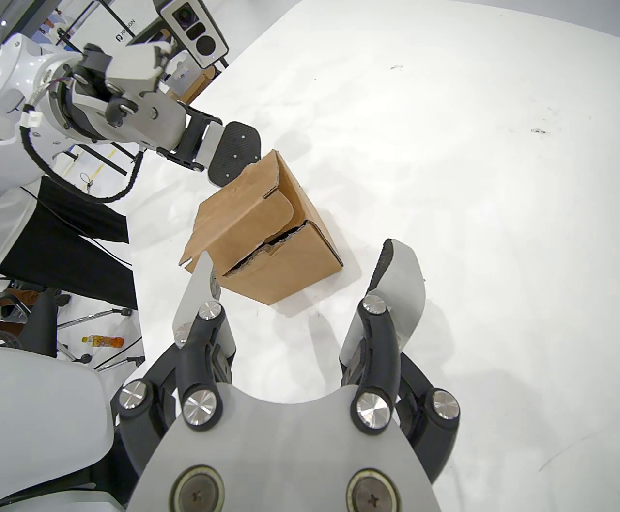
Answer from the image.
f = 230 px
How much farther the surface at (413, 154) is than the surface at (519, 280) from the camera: 7 centimetres.
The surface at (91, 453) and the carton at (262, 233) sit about 39 centimetres from each other.
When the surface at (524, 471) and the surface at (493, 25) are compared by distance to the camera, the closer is the surface at (524, 471).
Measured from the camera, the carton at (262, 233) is 15 centimetres away.
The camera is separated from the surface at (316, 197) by 25 centimetres.
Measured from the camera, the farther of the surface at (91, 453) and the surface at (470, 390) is the surface at (91, 453).
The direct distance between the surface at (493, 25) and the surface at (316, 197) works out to 28 centimetres.
